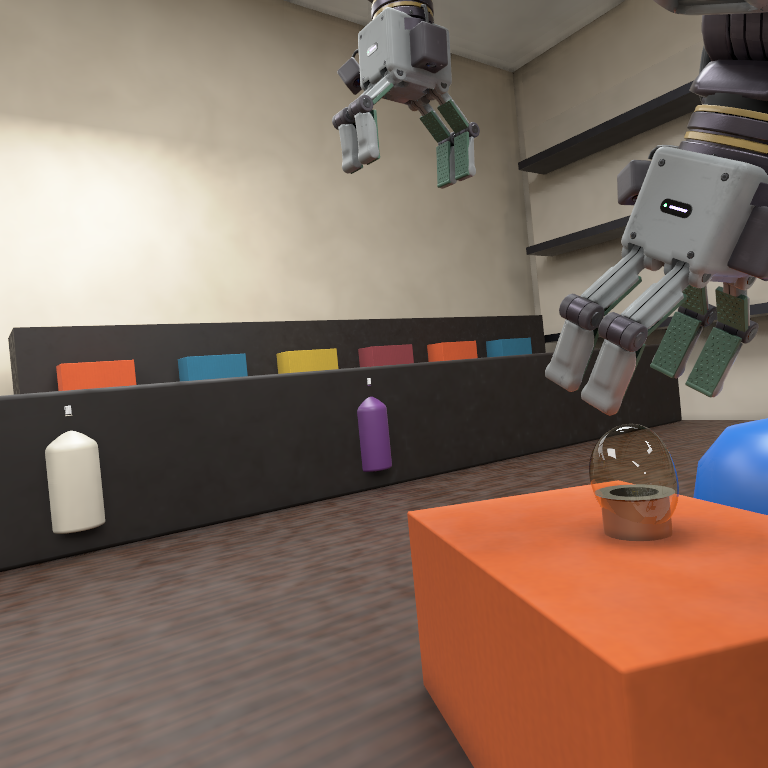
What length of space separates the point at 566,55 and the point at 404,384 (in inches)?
140.42

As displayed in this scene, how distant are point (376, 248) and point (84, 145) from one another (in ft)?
5.431

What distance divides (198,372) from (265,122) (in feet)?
5.464

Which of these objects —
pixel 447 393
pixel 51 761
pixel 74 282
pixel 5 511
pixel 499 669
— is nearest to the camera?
pixel 499 669

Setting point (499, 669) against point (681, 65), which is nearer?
point (499, 669)

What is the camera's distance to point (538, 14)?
3.781m

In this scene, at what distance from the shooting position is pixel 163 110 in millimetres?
2986

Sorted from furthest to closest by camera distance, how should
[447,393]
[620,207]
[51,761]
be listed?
1. [620,207]
2. [447,393]
3. [51,761]

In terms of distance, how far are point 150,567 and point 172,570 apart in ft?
0.189

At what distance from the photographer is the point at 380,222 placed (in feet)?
12.204

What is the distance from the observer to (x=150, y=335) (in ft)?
7.989

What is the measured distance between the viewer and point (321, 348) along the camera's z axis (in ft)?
9.474

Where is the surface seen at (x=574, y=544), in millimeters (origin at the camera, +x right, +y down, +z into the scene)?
(127, 107, 397)

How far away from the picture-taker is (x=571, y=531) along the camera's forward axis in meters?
0.428

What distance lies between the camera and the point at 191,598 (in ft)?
2.758

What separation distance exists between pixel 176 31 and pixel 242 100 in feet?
1.432

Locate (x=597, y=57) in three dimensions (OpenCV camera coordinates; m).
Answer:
(1.402, -2.144, 3.906)

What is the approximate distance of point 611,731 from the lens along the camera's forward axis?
0.796ft

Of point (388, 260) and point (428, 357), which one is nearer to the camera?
point (428, 357)

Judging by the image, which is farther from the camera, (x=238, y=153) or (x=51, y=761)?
(x=238, y=153)

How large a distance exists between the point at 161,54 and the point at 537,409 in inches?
102.65

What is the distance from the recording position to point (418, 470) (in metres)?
1.627

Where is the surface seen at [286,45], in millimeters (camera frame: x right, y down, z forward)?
(-558, -1936, 3402)
